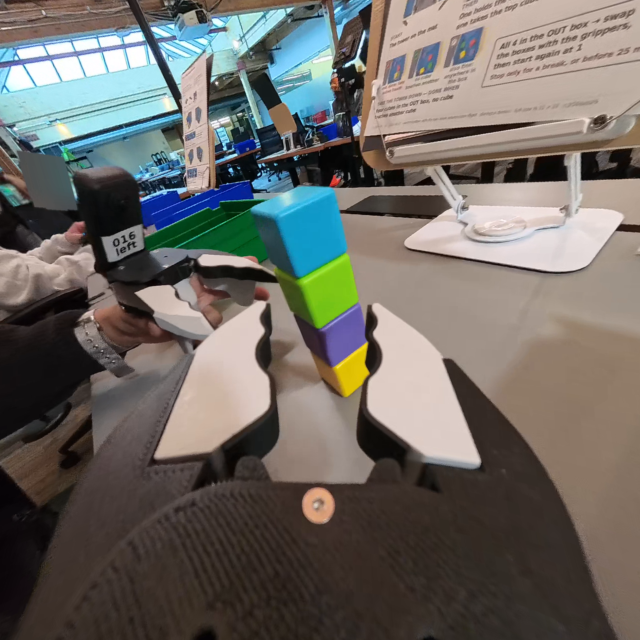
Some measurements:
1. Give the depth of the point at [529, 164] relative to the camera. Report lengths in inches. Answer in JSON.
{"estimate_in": 82.6}
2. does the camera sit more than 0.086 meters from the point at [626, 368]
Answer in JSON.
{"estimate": true}
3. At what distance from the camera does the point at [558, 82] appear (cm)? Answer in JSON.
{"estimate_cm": 21.2}
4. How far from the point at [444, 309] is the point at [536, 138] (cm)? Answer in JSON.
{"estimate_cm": 16.5}
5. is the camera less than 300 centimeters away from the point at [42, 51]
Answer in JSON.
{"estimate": false}
